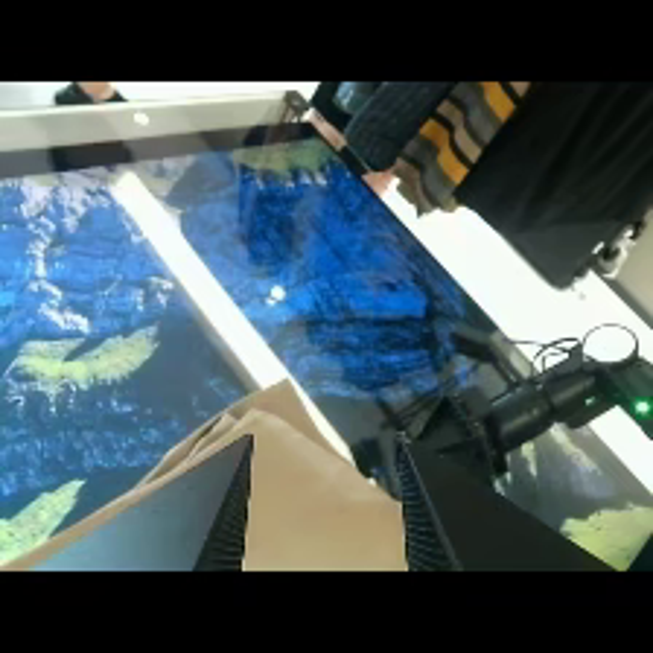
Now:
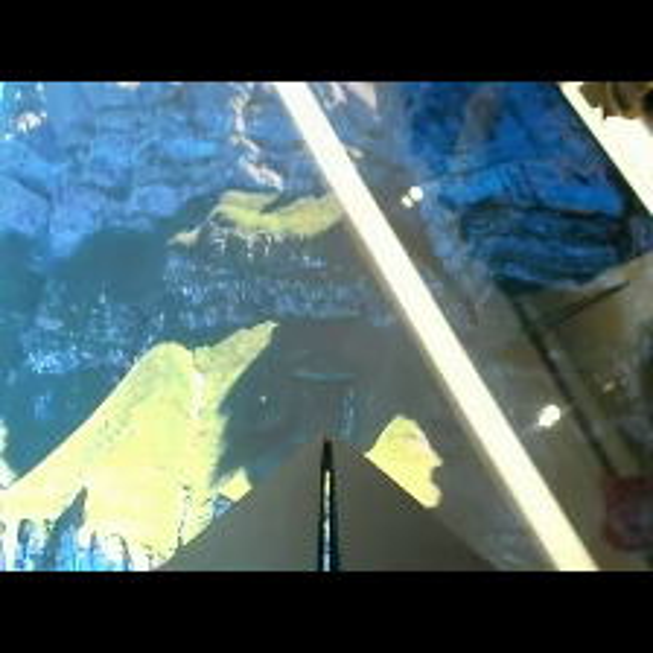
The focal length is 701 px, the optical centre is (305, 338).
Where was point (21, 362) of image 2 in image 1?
out of view
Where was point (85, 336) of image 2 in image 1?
out of view
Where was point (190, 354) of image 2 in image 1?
out of view
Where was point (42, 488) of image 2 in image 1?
out of view
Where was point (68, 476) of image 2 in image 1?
out of view
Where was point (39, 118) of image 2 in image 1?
out of view
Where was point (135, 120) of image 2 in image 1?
out of view
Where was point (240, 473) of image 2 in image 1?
out of view
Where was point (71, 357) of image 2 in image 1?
out of view
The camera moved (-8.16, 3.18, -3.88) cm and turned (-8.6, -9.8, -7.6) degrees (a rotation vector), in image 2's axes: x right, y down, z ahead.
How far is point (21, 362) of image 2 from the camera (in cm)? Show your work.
Match in image 1: out of view, so can't triangulate
Estimated depth ≈ 65.7 cm
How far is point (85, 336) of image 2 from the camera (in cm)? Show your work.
Match in image 1: out of view, so can't triangulate
Estimated depth ≈ 69.3 cm
